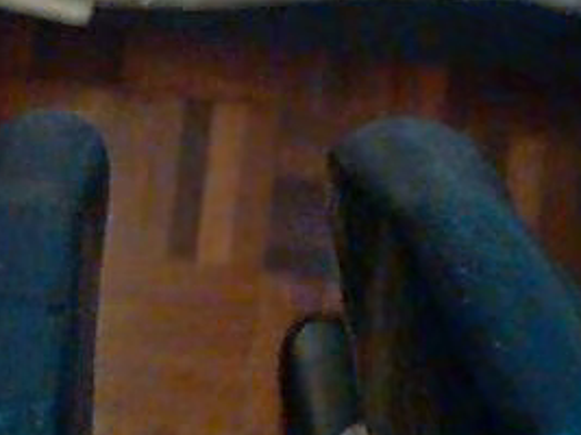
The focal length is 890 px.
How much distance separates the camera from pixel x=394, y=103?
~696 millimetres
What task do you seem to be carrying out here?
No clear task can be made out, as the view is blurry and nothing is plainly being handled.
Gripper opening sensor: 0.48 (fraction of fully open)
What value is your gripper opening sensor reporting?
0.48 of fully open
Compute the depth of the wood parquet floor near x=192, y=179 in camera coordinates.
~688 millimetres
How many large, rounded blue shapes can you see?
There are two large, rounded blue shapes.
Let me check the distance from the wood parquet floor near x=192, y=179 to pixel x=277, y=275.
~97 millimetres
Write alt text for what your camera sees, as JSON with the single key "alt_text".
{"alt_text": "Blurry, dim view of two rounded dark blue shapes above a brown wooden parquet floor, with a smaller dark rounded object between them."}
Is pixel x=201, y=416 nearer to the camera than pixel x=558, y=305, or the other way round?
pixel x=558, y=305
